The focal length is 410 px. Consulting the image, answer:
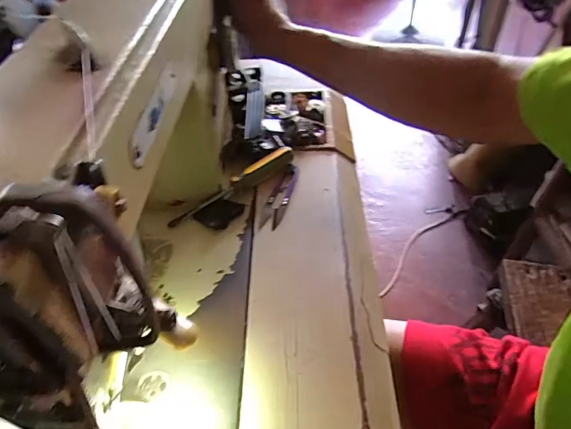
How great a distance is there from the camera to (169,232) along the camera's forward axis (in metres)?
0.445

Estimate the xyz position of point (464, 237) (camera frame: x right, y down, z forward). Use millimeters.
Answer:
(617, 86, 1460)

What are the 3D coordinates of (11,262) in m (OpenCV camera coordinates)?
(-0.093, 0.017, 0.135)

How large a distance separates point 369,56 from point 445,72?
0.085 metres

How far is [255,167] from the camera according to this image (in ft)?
1.600

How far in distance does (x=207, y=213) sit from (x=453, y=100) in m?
0.303

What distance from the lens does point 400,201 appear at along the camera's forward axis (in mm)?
1653

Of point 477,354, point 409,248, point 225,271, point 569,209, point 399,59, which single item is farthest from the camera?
point 409,248

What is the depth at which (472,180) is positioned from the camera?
1664 mm

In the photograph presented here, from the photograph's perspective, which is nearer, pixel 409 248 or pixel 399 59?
pixel 399 59

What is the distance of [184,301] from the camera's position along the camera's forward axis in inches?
14.85

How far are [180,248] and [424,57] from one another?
0.322 m

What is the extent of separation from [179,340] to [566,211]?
102.9cm

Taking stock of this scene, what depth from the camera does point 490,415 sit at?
46.9 cm

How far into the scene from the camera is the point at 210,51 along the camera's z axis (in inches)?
17.77

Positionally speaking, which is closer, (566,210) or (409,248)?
(566,210)

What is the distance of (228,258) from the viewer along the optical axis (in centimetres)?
41.8

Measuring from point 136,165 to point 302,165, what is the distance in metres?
0.294

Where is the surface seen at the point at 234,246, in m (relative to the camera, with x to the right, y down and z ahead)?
(-0.054, 0.035, 0.430)

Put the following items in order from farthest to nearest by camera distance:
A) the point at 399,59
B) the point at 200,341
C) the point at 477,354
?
the point at 477,354 → the point at 399,59 → the point at 200,341

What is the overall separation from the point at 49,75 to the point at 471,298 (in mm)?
1346

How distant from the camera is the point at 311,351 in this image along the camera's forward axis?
339 mm
